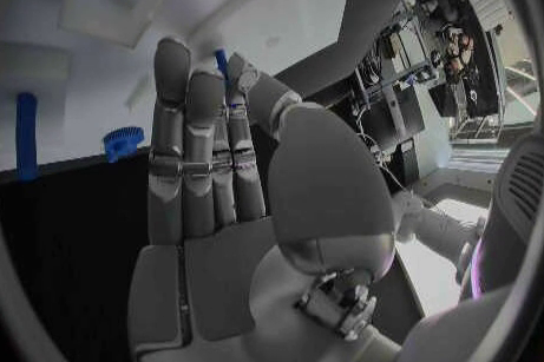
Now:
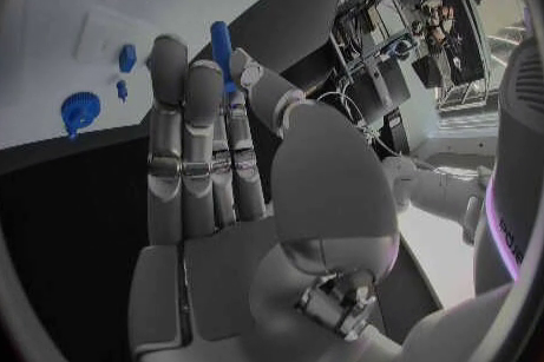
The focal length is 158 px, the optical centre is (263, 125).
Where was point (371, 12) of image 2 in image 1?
[392, 38]
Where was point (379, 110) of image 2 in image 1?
[393, 137]
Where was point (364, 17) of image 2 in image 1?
[385, 42]
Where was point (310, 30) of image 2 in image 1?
[339, 70]
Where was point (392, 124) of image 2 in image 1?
[404, 148]
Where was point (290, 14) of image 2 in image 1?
[325, 63]
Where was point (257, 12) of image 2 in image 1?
[298, 66]
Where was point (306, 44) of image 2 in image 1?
[332, 79]
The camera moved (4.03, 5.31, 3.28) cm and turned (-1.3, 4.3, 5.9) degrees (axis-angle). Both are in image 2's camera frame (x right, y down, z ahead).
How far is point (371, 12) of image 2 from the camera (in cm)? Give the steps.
Match in image 1: (392, 38)
Lens distortion: too large to triangulate
Estimated depth ≈ 95.4 cm
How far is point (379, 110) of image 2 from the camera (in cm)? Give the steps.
Match in image 1: (393, 137)
Lens distortion: too large to triangulate
Estimated depth ≈ 104.0 cm
